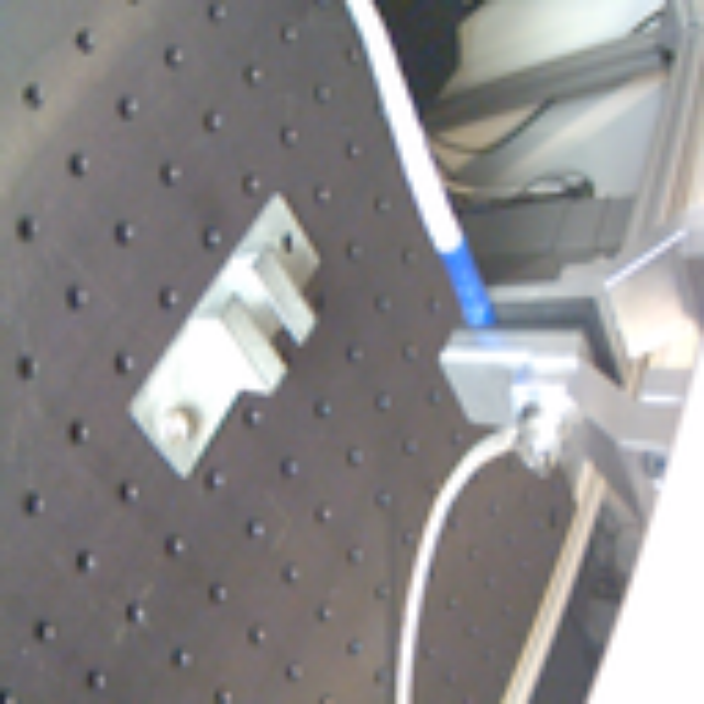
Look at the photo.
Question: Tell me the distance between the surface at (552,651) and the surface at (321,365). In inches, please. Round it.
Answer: 11

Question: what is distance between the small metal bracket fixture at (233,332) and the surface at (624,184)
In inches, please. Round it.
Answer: 42

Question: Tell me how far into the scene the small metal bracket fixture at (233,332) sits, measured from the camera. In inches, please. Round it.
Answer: 8

